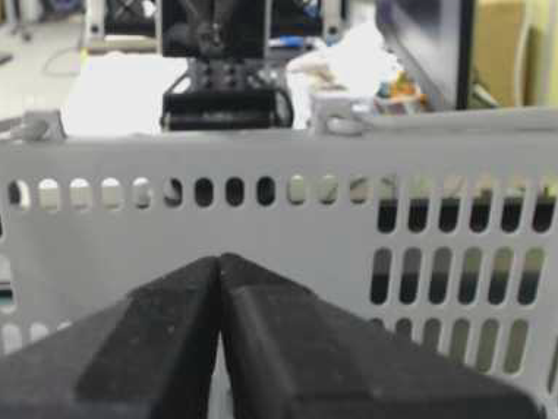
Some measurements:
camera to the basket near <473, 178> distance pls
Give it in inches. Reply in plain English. The depth is 15.7 inches.
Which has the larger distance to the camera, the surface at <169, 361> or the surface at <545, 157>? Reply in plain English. It would be the surface at <545, 157>.
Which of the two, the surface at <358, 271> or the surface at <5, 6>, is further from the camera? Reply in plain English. The surface at <5, 6> is the more distant one.
